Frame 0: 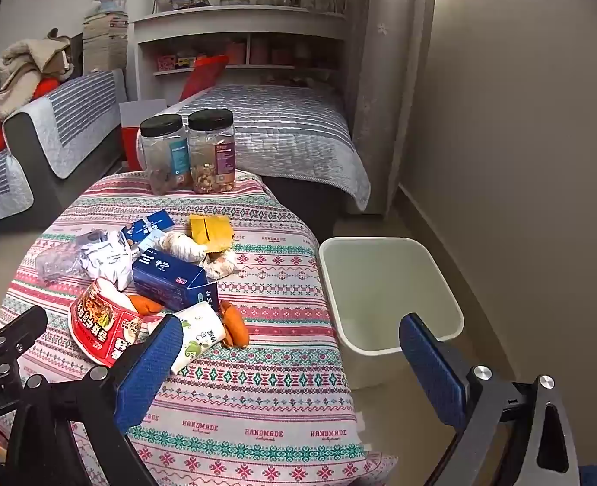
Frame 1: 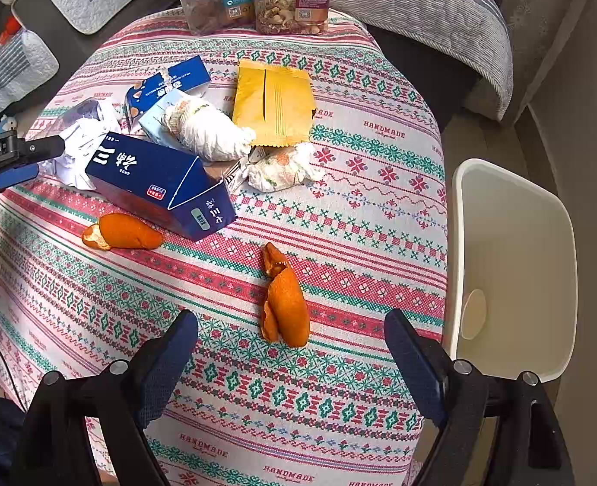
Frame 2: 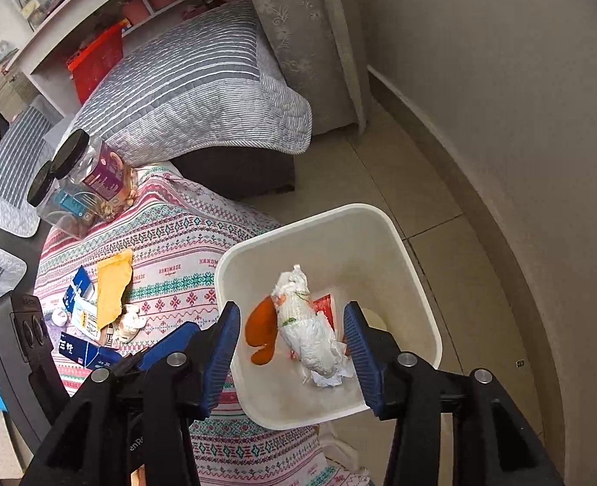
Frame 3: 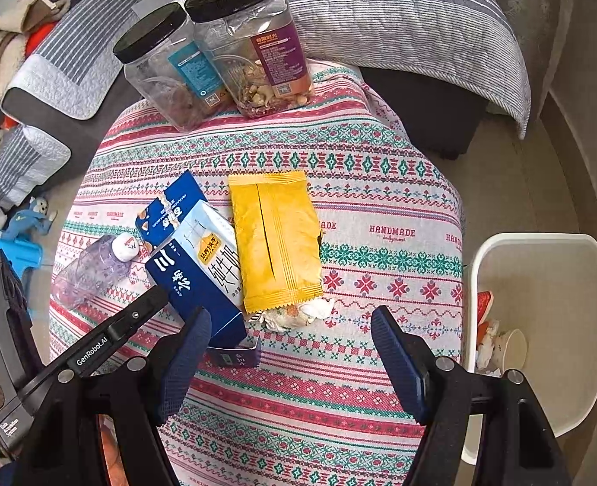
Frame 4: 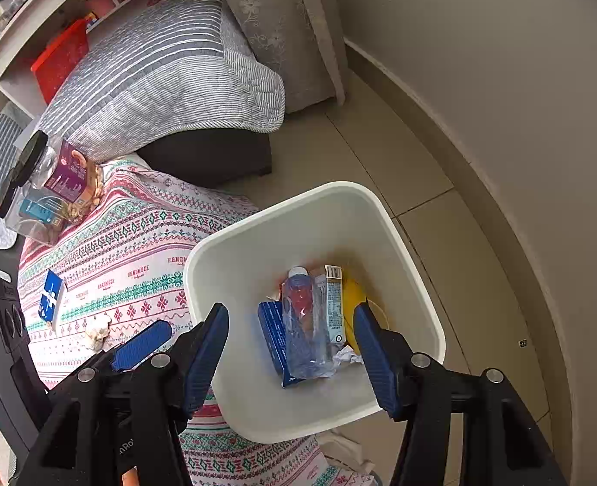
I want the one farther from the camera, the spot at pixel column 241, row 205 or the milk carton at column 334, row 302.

In terms of distance to the camera, between the spot at pixel column 241, row 205 and the milk carton at column 334, row 302 the larger belongs to the spot at pixel column 241, row 205.

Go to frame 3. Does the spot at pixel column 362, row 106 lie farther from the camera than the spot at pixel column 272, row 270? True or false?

True.

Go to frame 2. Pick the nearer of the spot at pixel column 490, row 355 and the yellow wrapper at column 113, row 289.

Weighing the spot at pixel column 490, row 355 against the yellow wrapper at column 113, row 289 for camera distance, the nearer is the yellow wrapper at column 113, row 289.

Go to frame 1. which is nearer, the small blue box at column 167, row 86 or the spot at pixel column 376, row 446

Of the small blue box at column 167, row 86 and the spot at pixel column 376, row 446, the shallower in depth is the spot at pixel column 376, row 446.

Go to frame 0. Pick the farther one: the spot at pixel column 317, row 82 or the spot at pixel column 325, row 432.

Out of the spot at pixel column 317, row 82 and the spot at pixel column 325, row 432, the one further from the camera is the spot at pixel column 317, row 82.

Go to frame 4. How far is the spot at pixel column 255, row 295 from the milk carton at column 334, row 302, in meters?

The real-world distance between the spot at pixel column 255, row 295 and the milk carton at column 334, row 302 is approximately 0.123 m.

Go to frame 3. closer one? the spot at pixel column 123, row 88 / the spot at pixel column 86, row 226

Looking at the spot at pixel column 123, row 88 and the spot at pixel column 86, row 226, the camera sits closer to the spot at pixel column 86, row 226.

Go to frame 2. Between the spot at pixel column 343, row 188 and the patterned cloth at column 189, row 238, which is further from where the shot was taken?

Of the pair the patterned cloth at column 189, row 238 and the spot at pixel column 343, row 188, the one farther out is the spot at pixel column 343, row 188.

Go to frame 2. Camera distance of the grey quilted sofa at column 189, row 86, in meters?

The grey quilted sofa at column 189, row 86 lies at roughly 0.348 m from the camera.

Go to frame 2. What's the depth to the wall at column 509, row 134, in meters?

Looking through the camera, the wall at column 509, row 134 is about 0.310 m away.

